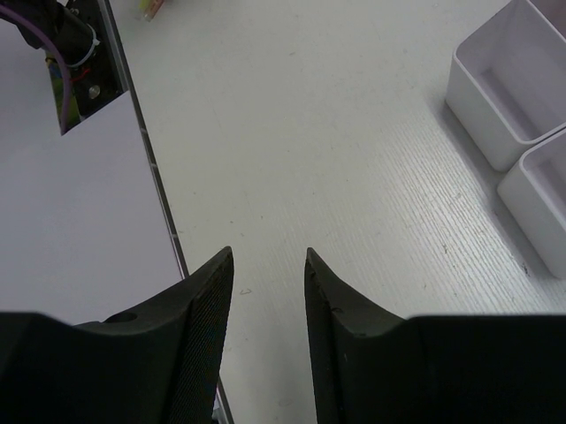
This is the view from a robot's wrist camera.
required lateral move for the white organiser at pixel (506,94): right
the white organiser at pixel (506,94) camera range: 30.4 cm
